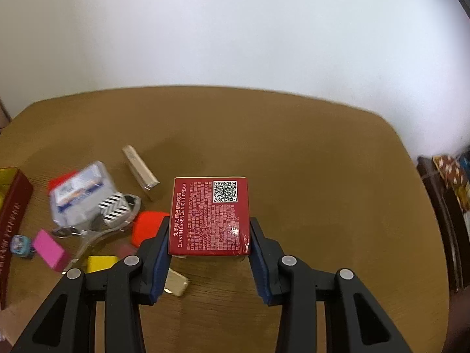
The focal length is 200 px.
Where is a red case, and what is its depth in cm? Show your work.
Position in the image: (208, 223)
Edge pixels: (170, 216), (248, 216)
Span in the image = 248 - 170 = 78 px
Actual span ≈ 4.2 cm
Distance = focal length · actual span / span in the image = 200 · 4.2 / 78 = 10.8 cm
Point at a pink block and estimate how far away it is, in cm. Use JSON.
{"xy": [52, 253], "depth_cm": 15.8}
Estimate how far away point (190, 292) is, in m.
0.161
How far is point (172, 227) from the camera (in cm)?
10.2
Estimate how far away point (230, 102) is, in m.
0.338
